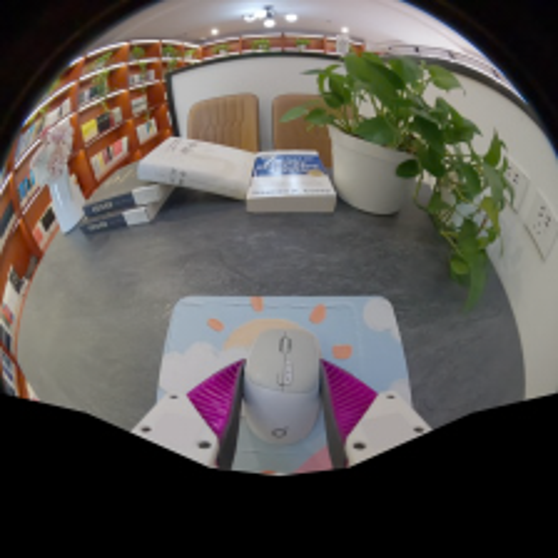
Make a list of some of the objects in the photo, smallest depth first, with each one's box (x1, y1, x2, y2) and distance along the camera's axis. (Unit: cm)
- blue mouse pad: [157, 296, 411, 473]; 21.0 cm
- white flower vase: [329, 127, 411, 214]; 28.1 cm
- black and white book: [82, 162, 169, 219]; 31.4 cm
- thick white book: [137, 137, 257, 199]; 32.8 cm
- black and white book: [80, 184, 174, 234]; 32.8 cm
- thick white book: [247, 149, 336, 212]; 34.4 cm
- brown chair: [272, 95, 331, 167]; 75.9 cm
- brown chair: [187, 95, 259, 152]; 92.3 cm

